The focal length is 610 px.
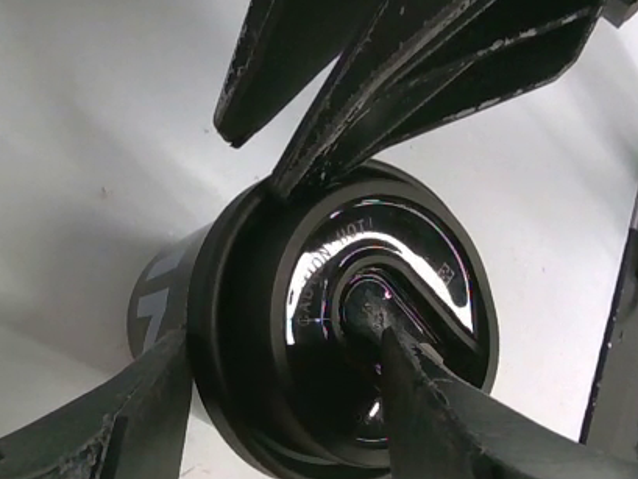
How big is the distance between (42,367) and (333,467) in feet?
0.356

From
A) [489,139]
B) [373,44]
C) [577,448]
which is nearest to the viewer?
[577,448]

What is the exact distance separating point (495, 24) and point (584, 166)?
0.337 m

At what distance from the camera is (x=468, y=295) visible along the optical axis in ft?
0.551

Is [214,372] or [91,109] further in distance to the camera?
[91,109]

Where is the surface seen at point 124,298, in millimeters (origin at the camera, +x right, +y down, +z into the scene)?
(-71, 21, 216)

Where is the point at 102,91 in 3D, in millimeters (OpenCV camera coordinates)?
(-79, -54, 220)

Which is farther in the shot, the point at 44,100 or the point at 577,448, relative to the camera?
the point at 44,100

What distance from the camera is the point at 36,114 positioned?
205mm

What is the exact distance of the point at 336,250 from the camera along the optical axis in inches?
5.71

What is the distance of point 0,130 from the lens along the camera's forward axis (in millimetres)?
197

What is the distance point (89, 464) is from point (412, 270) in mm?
101

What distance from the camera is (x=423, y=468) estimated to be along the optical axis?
0.327 feet

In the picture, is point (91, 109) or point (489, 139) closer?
point (91, 109)

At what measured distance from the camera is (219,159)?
249 mm

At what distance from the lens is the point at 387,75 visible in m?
0.124

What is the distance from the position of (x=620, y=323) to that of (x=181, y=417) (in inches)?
15.59

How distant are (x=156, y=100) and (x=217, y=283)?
0.122 meters

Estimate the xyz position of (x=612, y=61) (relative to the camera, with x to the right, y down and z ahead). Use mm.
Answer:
(224, -135, 481)

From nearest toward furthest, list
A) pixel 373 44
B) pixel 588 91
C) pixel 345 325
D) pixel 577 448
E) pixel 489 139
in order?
pixel 577 448 < pixel 373 44 < pixel 345 325 < pixel 489 139 < pixel 588 91

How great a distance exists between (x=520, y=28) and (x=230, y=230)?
7.7 cm

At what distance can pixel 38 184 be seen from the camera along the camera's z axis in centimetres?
20.2

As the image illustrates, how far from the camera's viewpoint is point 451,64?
0.136 meters
